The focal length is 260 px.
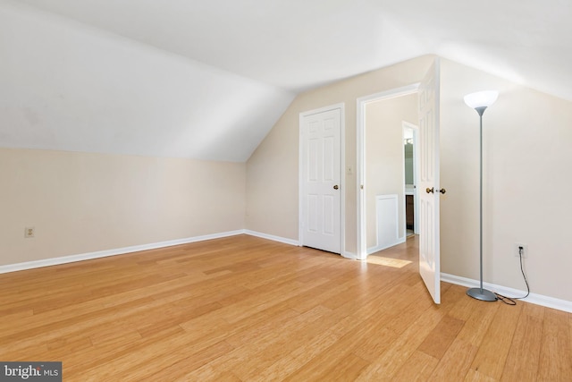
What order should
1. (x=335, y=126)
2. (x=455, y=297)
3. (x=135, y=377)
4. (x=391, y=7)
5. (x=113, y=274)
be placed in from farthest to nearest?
(x=335, y=126)
(x=113, y=274)
(x=455, y=297)
(x=391, y=7)
(x=135, y=377)

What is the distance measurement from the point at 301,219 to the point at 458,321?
247cm

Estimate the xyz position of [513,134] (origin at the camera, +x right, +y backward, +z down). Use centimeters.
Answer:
(198, -227, -49)

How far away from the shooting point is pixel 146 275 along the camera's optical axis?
9.11 feet

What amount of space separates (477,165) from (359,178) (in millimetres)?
1255

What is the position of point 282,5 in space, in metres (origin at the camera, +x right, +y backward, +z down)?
(-0.02, -1.92, -1.36)

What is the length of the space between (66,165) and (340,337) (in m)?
3.66

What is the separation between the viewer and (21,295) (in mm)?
2271

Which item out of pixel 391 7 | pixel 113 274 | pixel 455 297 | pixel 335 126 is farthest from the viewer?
pixel 335 126

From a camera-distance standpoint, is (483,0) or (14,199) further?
(14,199)

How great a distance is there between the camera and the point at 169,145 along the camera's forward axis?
12.8 ft

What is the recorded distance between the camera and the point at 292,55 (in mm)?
2744

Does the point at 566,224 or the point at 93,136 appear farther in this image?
the point at 93,136

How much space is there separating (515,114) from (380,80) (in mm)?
1396

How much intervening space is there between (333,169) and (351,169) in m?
0.29

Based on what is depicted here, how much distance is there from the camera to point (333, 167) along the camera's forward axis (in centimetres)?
366

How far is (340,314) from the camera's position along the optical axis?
1965 mm

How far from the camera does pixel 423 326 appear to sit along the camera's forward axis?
5.91ft

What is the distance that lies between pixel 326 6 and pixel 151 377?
101 inches

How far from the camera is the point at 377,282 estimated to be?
2609 mm

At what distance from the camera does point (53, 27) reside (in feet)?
7.14

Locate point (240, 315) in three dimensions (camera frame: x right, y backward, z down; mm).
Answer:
(-339, -1959, 933)

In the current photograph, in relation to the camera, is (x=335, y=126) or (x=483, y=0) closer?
(x=483, y=0)
